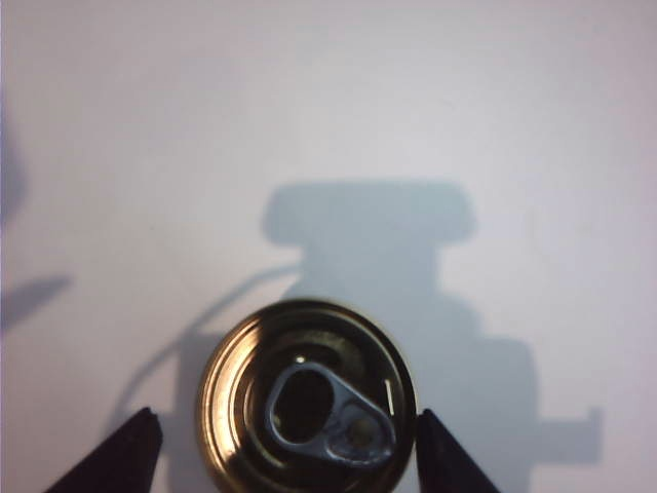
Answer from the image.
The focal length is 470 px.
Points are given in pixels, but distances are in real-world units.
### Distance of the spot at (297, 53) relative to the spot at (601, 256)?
14.9 cm

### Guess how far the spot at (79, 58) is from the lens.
20.5 cm

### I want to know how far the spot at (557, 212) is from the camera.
18.7 cm

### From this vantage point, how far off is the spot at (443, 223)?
18.9 cm

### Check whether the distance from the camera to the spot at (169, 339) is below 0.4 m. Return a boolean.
true

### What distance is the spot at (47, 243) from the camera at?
19.5 cm

